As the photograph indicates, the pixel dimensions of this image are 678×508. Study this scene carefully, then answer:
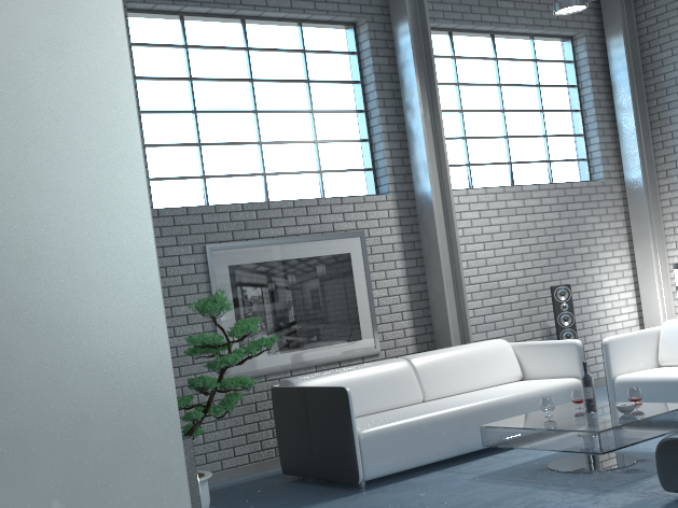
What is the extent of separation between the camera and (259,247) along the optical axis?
7.21 metres

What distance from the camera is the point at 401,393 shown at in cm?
685

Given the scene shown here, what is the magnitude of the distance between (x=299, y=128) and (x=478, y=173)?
6.60 feet

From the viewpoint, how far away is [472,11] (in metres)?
8.91

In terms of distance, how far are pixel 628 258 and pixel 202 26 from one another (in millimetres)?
5021

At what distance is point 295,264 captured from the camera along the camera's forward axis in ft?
24.3

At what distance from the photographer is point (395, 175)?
26.7ft

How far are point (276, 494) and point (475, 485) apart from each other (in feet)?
4.28

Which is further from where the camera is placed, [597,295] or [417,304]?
[597,295]

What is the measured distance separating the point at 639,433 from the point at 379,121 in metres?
3.65

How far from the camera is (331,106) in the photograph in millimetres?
8054

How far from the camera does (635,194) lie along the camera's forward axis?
383 inches

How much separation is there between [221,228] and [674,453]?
11.9 feet

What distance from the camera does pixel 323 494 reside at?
233 inches

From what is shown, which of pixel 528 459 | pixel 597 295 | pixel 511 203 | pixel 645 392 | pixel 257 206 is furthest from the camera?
pixel 597 295

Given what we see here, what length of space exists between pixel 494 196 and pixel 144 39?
349cm

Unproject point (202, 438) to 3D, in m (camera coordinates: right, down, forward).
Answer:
(-0.98, 1.32, 6.75)

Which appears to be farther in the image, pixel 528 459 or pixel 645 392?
pixel 645 392

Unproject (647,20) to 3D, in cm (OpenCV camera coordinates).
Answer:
(305, -231, 985)

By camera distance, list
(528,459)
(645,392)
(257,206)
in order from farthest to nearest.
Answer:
(257,206) → (645,392) → (528,459)

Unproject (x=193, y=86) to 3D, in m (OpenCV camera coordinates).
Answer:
(-1.11, -1.27, 7.28)

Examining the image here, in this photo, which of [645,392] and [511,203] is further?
[511,203]

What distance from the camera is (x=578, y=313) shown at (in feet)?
30.6
